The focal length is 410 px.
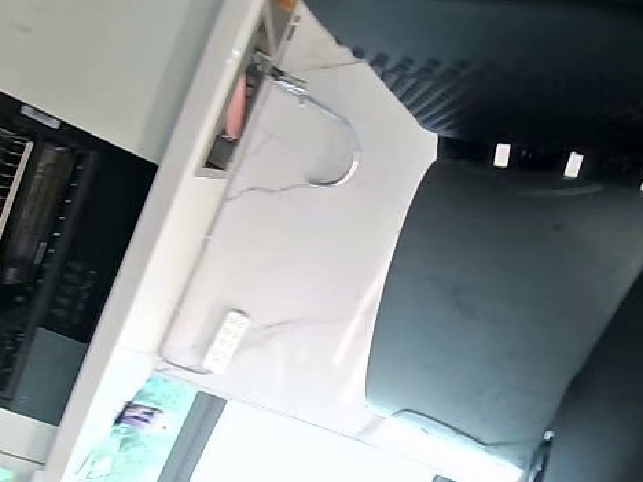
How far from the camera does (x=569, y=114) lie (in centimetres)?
5.5

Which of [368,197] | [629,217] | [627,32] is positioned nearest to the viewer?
[627,32]

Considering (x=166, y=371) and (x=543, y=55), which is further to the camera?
(x=166, y=371)

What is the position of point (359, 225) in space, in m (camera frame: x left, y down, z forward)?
(-0.067, -0.026, 0.720)

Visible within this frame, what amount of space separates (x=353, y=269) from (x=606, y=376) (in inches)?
26.58

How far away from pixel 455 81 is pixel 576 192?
1.25 inches

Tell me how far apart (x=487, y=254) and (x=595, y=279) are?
1.9 cm

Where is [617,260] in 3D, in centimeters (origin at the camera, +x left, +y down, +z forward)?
(-4.9, 0.3, 6.1)

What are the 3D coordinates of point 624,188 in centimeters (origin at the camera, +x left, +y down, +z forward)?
(-5.2, -0.9, 6.5)

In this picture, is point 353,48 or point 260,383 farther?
point 260,383

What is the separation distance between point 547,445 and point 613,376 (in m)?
0.020

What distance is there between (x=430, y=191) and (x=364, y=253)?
0.644m

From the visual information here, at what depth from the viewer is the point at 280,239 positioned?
737 millimetres

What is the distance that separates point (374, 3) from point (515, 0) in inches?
0.59

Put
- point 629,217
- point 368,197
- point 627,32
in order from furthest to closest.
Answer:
point 368,197 > point 629,217 > point 627,32

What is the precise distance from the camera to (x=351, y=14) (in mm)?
50

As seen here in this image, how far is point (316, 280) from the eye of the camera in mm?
738

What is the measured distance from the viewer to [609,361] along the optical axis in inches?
2.17

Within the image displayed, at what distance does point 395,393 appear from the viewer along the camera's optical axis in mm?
84

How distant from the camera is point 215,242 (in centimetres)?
74.9

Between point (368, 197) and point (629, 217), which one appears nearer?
point (629, 217)

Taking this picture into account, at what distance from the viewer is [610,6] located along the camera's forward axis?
0.037 meters

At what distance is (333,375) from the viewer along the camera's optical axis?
0.751 metres
